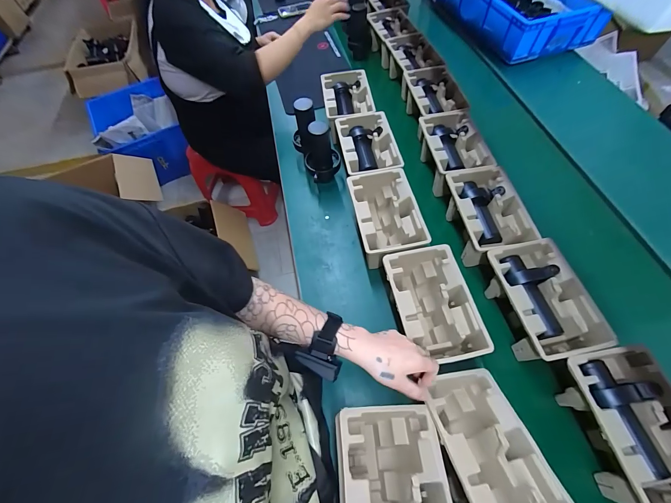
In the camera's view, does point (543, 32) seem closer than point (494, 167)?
No

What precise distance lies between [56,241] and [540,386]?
0.78 meters

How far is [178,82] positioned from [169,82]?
0.04m

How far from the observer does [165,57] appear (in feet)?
3.18

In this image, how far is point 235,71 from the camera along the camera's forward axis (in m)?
0.96

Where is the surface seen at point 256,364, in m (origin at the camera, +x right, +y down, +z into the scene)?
(-0.068, 0.098, 0.251)

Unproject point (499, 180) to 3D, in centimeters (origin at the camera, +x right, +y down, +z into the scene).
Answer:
(39.7, -17.3, 70.5)

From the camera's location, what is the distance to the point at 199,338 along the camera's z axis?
211 millimetres

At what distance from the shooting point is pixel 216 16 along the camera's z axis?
999 millimetres

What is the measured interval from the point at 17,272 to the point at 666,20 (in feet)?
1.36

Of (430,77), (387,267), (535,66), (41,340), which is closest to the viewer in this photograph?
(41,340)

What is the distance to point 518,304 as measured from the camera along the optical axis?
557mm

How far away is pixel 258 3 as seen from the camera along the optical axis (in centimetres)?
188.4

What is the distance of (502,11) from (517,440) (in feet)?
4.51

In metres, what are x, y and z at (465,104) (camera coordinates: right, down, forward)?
(0.378, -0.430, 0.850)

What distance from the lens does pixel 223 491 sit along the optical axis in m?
0.19

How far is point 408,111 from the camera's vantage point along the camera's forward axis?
99.7cm

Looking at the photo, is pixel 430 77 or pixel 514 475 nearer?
pixel 514 475

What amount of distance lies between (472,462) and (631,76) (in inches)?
89.09

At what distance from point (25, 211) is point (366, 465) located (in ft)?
1.79

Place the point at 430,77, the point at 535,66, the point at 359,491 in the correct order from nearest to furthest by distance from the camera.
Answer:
the point at 359,491, the point at 430,77, the point at 535,66

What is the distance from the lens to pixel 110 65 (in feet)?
6.73
